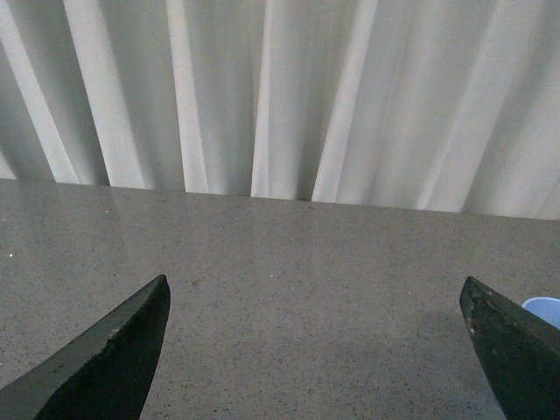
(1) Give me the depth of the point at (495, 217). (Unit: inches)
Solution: About 25.2 inches.
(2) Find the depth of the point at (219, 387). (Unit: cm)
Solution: About 34.7 centimeters.
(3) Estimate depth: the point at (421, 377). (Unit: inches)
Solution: About 14.1 inches.
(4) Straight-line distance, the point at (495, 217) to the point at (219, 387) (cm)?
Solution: About 57.1 centimeters.
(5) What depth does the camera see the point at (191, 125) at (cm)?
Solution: About 60.6 centimeters.
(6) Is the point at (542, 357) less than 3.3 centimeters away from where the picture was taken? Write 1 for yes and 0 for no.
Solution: 0
